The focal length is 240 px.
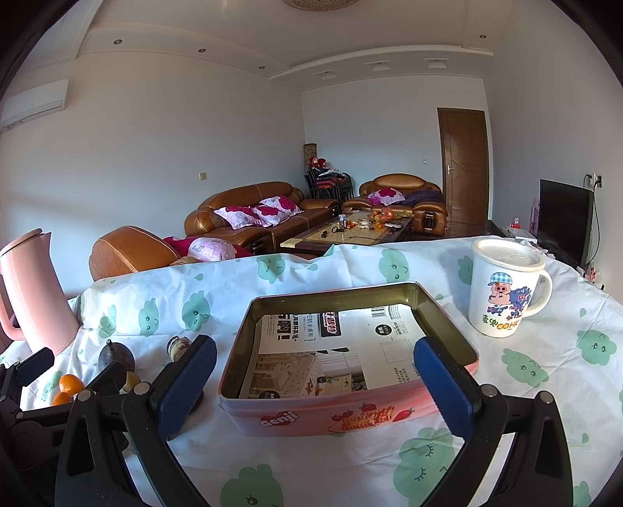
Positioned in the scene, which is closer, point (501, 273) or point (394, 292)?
point (501, 273)

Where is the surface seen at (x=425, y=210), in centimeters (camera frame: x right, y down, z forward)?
(150.4, -79.1, 294.3)

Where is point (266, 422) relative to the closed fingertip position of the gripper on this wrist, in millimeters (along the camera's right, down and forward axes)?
(-36, 74, 15)

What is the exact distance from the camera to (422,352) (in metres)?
0.092

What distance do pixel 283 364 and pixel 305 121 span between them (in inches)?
195.23

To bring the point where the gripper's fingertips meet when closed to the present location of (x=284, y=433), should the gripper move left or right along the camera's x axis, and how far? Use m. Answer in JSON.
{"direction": "left", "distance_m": 0.024}

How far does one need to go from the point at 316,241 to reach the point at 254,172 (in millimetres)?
2206

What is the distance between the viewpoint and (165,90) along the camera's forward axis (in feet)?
5.775

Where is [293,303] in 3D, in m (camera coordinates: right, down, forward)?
(-0.025, 0.041, 0.280)

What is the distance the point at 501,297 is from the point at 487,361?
68 mm

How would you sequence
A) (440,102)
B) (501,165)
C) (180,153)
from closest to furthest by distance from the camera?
(180,153), (501,165), (440,102)

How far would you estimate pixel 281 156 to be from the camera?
3.757 m

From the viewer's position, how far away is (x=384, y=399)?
0.455 feet

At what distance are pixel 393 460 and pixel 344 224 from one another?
6.295ft

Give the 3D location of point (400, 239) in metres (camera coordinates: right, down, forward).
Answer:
(0.676, -0.229, 1.797)

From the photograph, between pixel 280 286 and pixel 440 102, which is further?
pixel 440 102

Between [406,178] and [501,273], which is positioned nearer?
[501,273]

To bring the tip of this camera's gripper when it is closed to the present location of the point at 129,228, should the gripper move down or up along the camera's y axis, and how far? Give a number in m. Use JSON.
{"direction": "up", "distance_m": 0.275}

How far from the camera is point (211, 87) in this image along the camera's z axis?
2.288m

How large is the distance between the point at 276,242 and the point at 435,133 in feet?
11.070

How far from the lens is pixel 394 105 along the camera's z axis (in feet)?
11.060

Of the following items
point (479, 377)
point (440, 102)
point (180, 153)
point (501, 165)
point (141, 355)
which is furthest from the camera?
point (440, 102)

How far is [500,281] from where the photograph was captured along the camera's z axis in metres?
0.192

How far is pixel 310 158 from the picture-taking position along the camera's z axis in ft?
13.553

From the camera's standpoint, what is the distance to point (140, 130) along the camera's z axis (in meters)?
1.678

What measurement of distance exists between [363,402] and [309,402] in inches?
1.41

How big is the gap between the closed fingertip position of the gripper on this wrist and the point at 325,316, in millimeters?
160
